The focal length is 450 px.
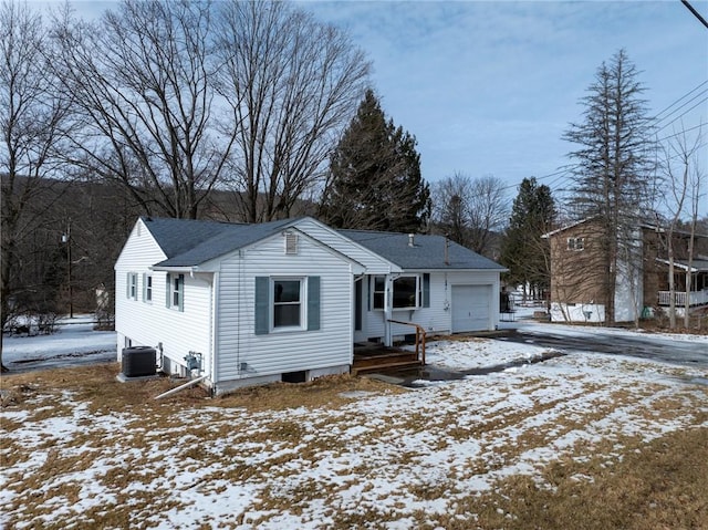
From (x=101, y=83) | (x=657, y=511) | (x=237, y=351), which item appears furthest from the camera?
(x=101, y=83)

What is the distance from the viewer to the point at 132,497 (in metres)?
4.90

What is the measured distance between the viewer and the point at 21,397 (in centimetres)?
934

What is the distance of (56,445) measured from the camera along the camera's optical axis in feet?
21.5

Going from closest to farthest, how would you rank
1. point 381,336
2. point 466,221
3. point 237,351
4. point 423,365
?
point 237,351, point 423,365, point 381,336, point 466,221

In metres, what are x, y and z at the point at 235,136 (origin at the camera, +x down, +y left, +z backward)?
(-8.05, 7.46, -28.11)

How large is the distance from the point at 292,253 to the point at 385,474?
19.8ft

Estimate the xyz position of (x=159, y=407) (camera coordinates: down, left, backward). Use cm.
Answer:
(273, 372, -858)

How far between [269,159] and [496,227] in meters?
30.2

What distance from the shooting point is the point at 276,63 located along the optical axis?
27297 millimetres

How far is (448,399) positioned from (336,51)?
2505 centimetres

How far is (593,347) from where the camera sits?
16.0m

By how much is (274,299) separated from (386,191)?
21.8 meters

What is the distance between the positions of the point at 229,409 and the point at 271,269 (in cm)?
323

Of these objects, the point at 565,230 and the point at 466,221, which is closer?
the point at 565,230

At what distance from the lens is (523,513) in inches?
180

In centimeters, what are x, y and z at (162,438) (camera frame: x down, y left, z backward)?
(260, 287, -670)

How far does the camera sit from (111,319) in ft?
101

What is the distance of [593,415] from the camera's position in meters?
7.91

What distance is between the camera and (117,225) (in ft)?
94.3

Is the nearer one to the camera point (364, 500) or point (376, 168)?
point (364, 500)

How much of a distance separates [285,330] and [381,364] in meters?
3.06

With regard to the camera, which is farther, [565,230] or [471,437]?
[565,230]
